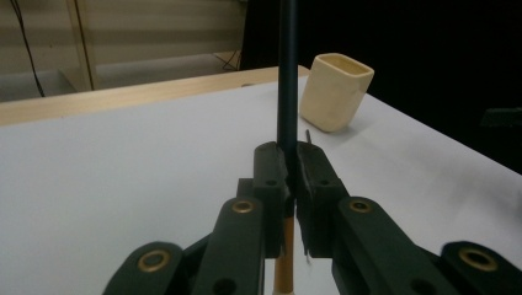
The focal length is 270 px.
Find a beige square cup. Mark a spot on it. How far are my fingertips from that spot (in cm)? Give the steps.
Where the fingertips would meet: pixel (284, 165), depth ≈ 11.4 cm
Beige square cup: pixel (340, 78), depth ≈ 40.2 cm
Forward = object depth − fingertip depth = 40.2 − 11.4 = 28.8 cm
Right of the fingertips ≈ 10.9 cm
Down from the fingertips ≈ -11.3 cm
Total distance = √(forward² + right² + down²) = √(28.8² + 10.9² + (-11.3)²) = 32.8 cm
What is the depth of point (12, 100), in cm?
120.3
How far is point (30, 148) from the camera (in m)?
0.30
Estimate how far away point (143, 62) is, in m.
1.72
